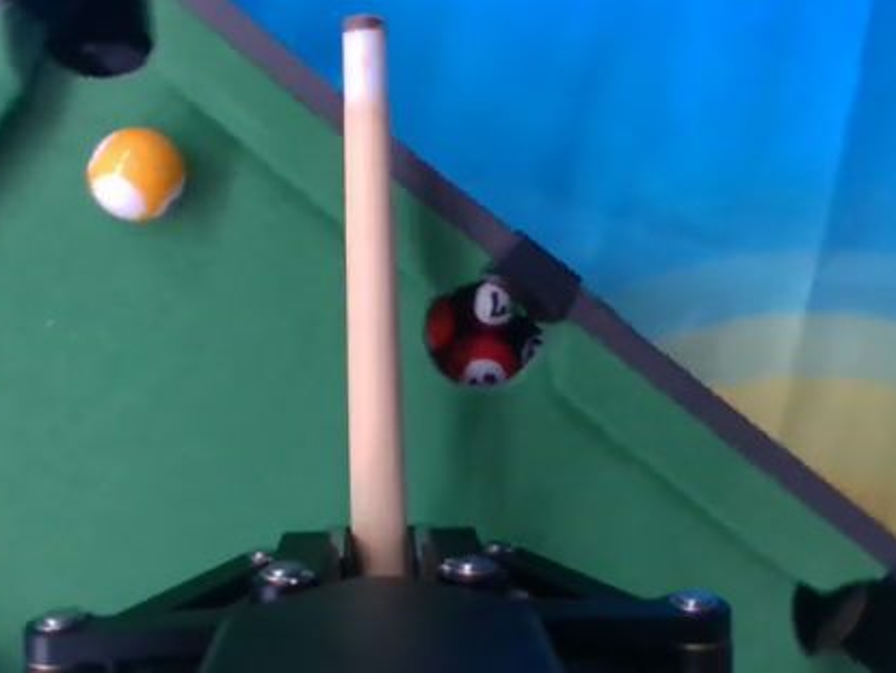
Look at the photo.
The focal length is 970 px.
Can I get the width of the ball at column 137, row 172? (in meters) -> 0.024 meters
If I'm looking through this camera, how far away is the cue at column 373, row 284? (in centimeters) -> 17.6 centimeters
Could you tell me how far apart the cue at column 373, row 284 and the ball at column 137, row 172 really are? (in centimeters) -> 10.2 centimeters
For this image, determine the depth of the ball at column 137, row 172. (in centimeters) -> 25.2 centimeters
